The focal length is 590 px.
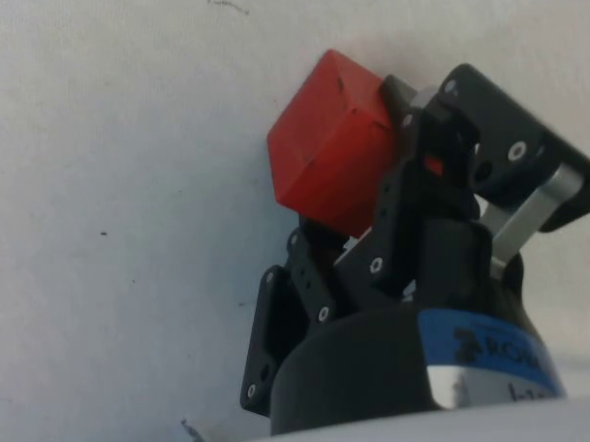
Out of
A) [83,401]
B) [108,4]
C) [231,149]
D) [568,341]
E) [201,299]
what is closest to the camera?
[108,4]

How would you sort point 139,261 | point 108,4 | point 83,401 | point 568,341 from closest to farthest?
point 108,4
point 139,261
point 83,401
point 568,341

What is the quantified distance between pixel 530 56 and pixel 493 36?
0.021 meters

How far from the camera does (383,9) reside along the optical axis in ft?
0.772

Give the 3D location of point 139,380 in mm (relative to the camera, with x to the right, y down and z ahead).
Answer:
(-91, 93, 345)

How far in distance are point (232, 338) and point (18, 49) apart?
185 mm

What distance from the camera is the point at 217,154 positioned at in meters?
0.263

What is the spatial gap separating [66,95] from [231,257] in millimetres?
110

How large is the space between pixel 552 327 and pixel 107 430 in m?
0.285

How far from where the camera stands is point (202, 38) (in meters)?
0.232

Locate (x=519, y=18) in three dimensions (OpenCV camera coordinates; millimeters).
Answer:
(92, -83, 246)

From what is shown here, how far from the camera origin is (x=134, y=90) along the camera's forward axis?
240mm

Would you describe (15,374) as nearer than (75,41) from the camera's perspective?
No

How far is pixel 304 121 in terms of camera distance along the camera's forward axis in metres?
0.240

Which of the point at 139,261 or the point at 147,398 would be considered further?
the point at 147,398

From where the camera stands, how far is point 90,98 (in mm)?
239

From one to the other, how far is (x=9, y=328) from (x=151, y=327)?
0.234 feet

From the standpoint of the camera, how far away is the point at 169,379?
34.8 cm

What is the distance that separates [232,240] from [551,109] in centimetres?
16.2

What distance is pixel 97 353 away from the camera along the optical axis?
32.6 centimetres

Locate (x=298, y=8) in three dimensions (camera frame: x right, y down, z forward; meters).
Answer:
(0.001, -0.082, 0.230)

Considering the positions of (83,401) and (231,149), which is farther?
(83,401)

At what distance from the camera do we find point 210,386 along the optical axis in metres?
0.356
